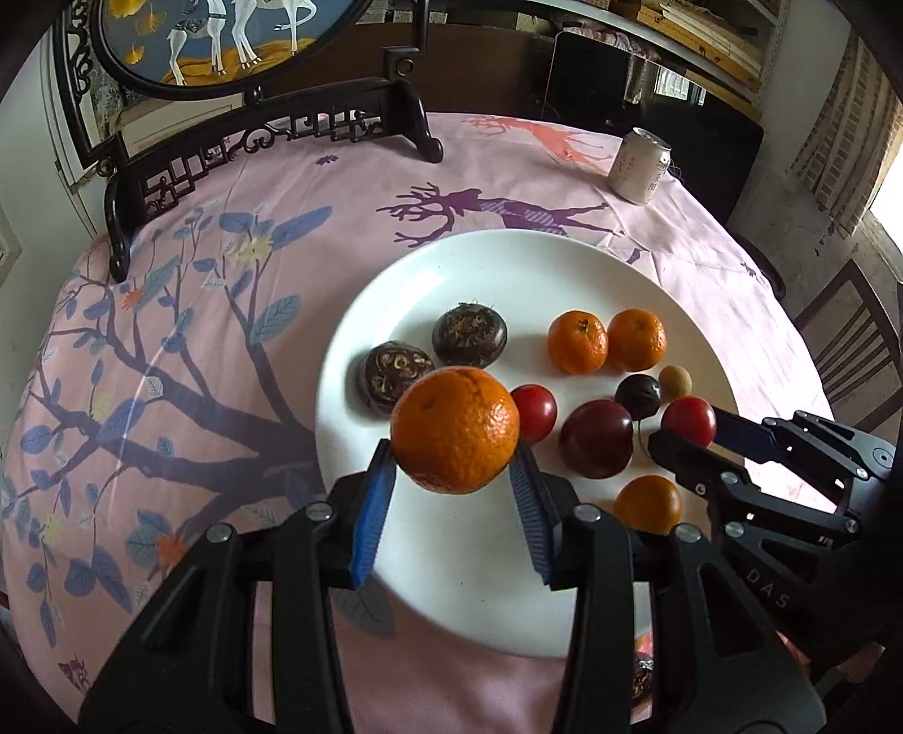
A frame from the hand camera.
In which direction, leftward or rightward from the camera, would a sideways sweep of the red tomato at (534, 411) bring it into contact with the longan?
Rightward
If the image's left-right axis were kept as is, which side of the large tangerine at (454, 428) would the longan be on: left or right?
Right
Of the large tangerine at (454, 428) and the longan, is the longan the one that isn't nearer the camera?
Yes
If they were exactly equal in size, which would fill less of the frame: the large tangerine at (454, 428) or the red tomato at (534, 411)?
The red tomato
